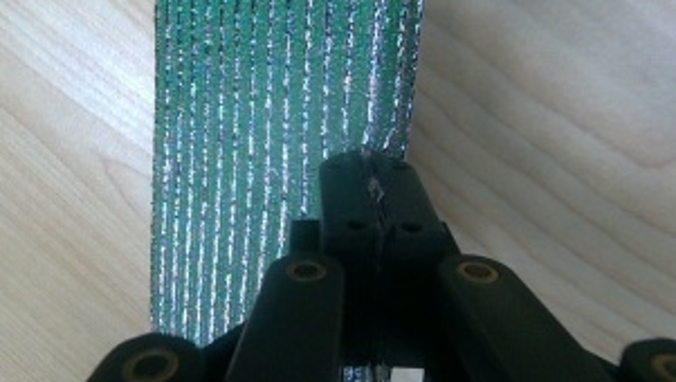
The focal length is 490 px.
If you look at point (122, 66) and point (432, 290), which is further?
point (122, 66)

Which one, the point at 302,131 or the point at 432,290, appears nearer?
the point at 432,290

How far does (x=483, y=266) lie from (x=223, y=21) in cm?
9.9

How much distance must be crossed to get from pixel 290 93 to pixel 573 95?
92 millimetres

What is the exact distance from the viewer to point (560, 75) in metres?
0.15

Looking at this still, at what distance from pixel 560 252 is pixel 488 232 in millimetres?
24

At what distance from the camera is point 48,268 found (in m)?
0.19

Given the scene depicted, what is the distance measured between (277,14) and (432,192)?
3.10 inches

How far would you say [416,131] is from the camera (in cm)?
16.3

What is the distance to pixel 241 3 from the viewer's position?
0.13 metres

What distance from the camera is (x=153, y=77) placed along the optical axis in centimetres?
16.9

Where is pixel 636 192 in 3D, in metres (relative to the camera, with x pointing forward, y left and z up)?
(0.159, -0.094, 0.000)

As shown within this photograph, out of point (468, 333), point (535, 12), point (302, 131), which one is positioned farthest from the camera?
point (535, 12)

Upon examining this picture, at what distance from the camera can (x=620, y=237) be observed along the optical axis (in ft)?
0.53

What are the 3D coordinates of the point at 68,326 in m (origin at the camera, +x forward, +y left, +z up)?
(0.190, 0.107, -0.054)

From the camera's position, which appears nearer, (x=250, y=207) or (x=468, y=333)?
(x=468, y=333)

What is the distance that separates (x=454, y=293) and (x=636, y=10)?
0.424 feet

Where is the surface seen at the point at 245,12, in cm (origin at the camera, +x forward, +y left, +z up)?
(12.7, 2.5, 4.8)

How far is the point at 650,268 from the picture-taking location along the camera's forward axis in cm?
16.3

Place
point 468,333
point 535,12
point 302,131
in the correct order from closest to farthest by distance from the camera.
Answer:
1. point 468,333
2. point 302,131
3. point 535,12

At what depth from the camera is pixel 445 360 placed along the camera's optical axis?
0.242ft

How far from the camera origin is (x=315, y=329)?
0.06 metres

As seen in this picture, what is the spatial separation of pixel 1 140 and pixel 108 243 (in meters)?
0.06
